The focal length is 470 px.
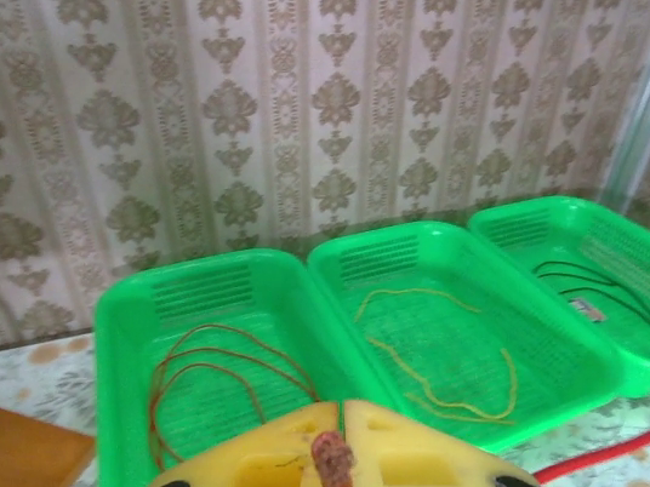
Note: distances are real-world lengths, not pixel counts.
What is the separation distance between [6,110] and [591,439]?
0.751 metres

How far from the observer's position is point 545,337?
58.8cm

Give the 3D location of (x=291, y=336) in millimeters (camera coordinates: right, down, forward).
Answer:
(-46, 128, 649)

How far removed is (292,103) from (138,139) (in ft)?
0.645

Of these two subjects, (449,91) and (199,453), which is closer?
(199,453)

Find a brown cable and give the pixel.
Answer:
(222, 349)

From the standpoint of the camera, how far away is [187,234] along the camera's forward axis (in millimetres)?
664

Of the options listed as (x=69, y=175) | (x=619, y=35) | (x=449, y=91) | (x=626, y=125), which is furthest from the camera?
(x=626, y=125)

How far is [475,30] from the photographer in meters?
0.647

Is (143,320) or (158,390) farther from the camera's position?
(143,320)

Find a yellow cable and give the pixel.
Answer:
(429, 393)

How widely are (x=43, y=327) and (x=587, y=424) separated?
72.6 cm

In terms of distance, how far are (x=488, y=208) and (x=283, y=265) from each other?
0.396 metres

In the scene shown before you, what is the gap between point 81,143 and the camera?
560mm

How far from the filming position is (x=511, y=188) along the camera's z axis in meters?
0.821

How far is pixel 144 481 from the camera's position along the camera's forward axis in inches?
17.73

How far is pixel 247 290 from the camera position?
0.687 m

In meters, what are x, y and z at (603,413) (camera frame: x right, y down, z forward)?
(0.339, 0.208, 0.560)

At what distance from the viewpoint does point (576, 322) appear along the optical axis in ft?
1.817
